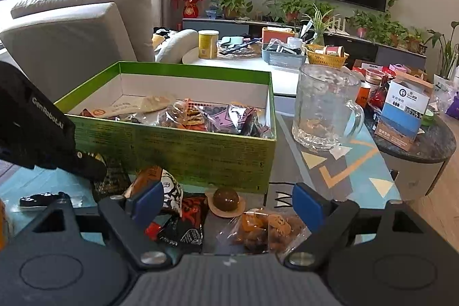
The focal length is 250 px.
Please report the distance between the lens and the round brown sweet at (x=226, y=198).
roughly 229 mm
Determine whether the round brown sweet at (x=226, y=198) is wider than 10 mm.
yes
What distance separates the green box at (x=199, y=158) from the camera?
roughly 243 mm
